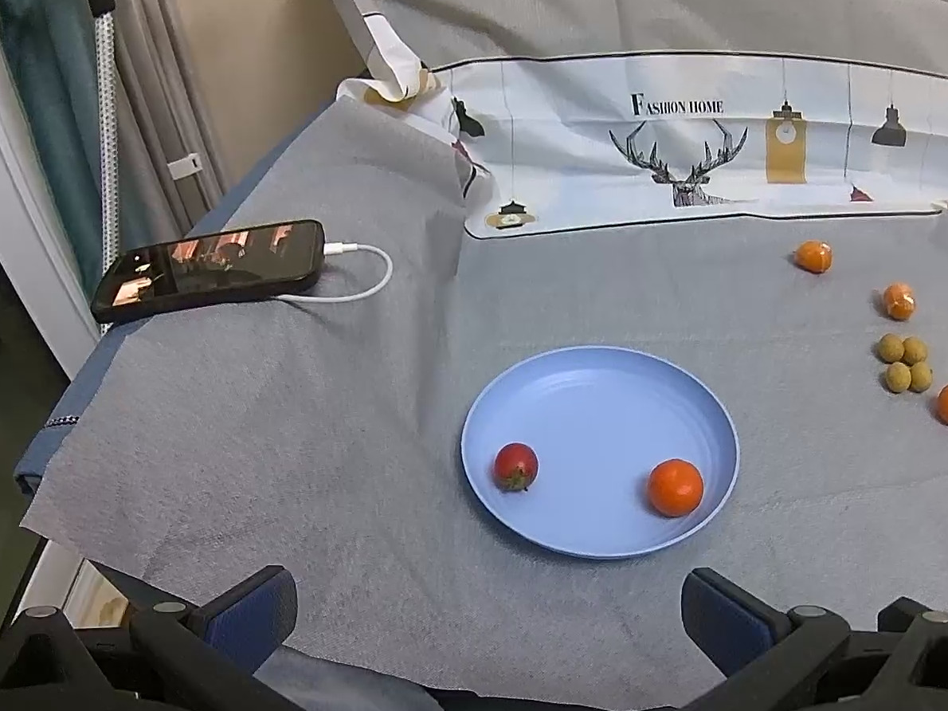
> Looking from the camera, where would a wedge on the black phone stop it from drifting sideways into the orange at (675, 488), left or right?
a: left
b: right
b
> To increase the gap between the orange at (675, 488) and the black phone by moving only the orange at (675, 488), do I sweep it right or left in the image?
a: right
b: left
a
> The left gripper takes the orange at (675, 488) and the right gripper takes the blue plate at (600, 416), both held across their width. Which gripper is closed further, left arm or right arm?
a: right arm
b: left arm
b
> In a y-up frame laid over the photo, is the y component of the offset vector from the black phone toward the small red fruit at (516, 459) positive or negative?
a: negative
b: positive
a
